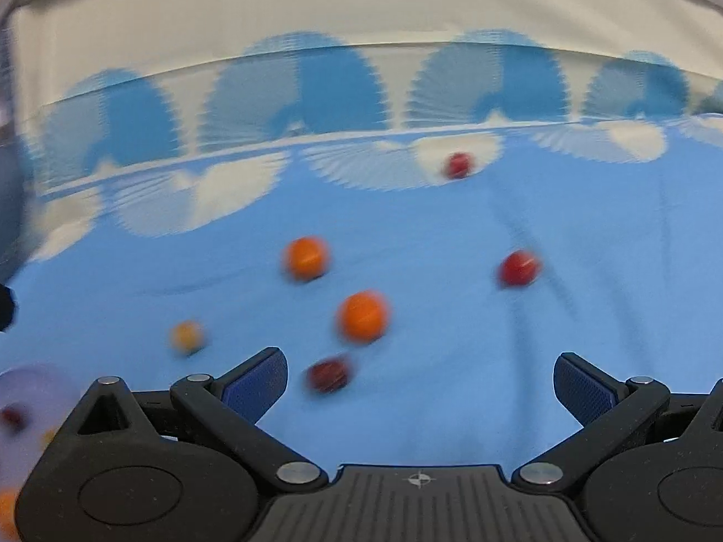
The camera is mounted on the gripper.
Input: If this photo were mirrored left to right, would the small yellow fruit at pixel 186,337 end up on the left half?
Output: No
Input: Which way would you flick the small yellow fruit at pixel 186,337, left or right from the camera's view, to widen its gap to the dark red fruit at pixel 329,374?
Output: Left
